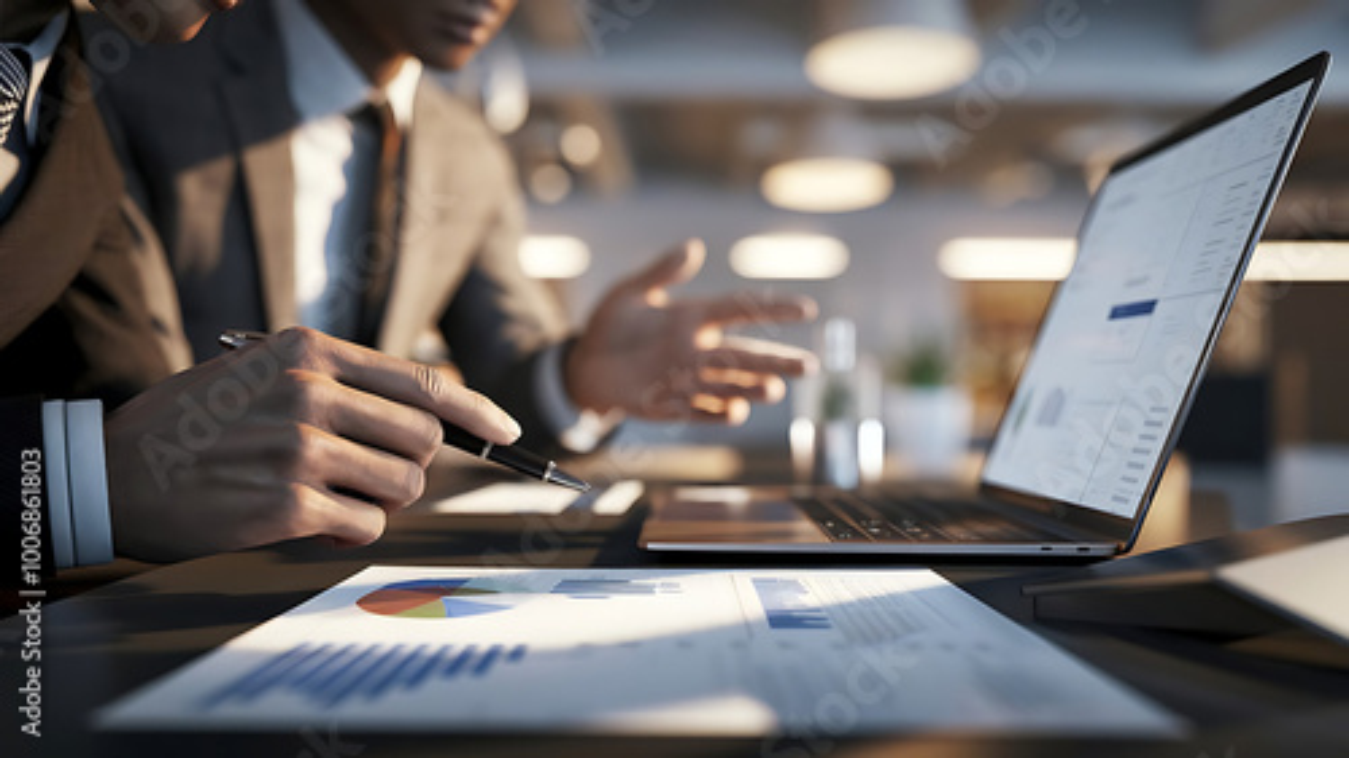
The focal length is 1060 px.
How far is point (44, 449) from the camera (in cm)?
35.6
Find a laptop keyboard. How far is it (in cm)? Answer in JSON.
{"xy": [913, 521], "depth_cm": 45.3}
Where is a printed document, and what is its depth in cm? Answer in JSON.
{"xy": [643, 656], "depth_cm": 26.3}
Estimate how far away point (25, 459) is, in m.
0.352
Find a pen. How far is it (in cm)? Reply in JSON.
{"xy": [462, 435], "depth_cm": 38.0}
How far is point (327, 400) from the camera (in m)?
0.362
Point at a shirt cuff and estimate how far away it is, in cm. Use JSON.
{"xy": [76, 484], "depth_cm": 36.1}
